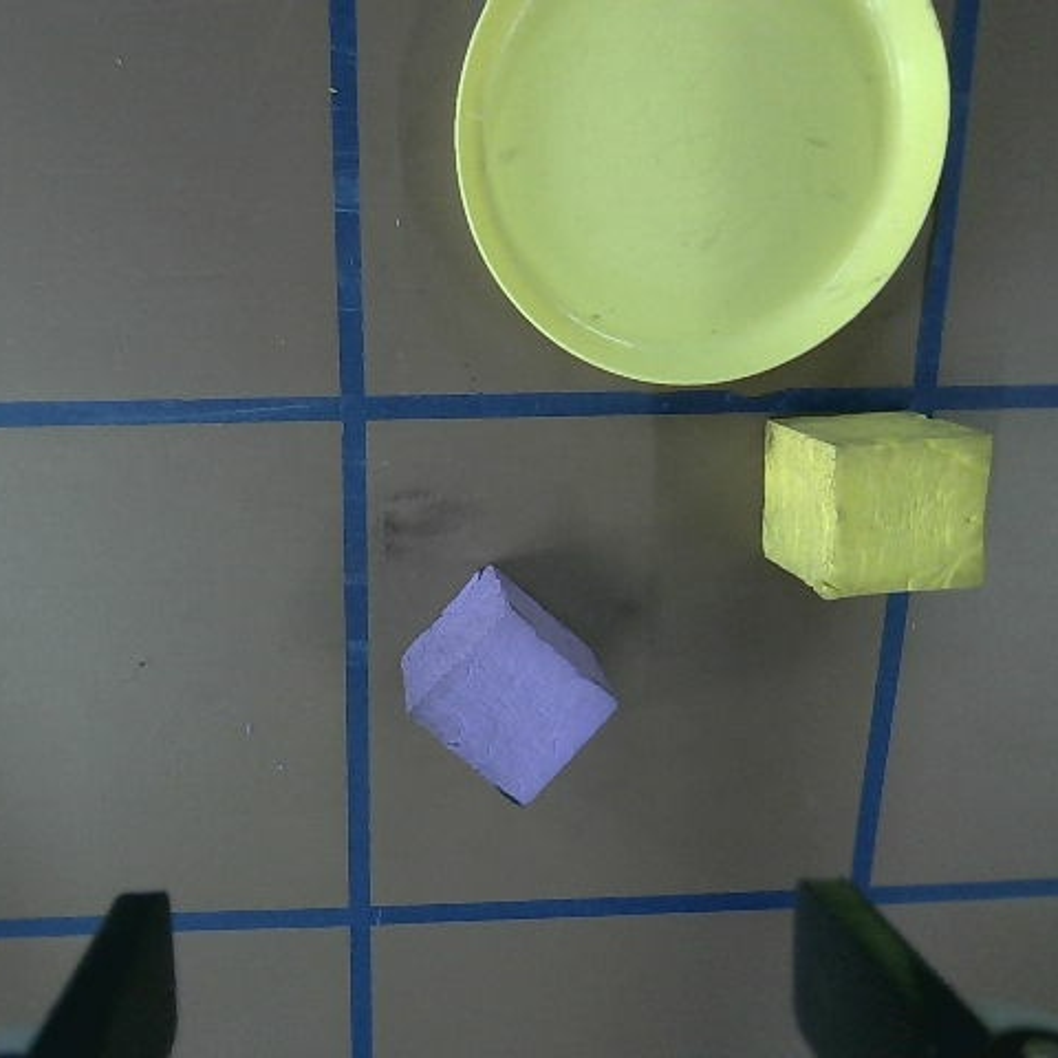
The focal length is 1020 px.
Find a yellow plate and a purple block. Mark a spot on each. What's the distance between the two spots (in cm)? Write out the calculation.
Yellow plate: at (699, 177), depth ≈ 39.3 cm
Purple block: at (505, 684), depth ≈ 38.5 cm
Offset in the image plane ≈ 20.9 cm
Depth offset = 39.3 − 38.5 = 0.8 cm
Distance = √(offset in the image plane² + depth offset²) = √(20.9² + 0.8²) = 20.9 cm
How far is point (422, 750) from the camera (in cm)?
45.6
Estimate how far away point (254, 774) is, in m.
0.46
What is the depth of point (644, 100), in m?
0.39
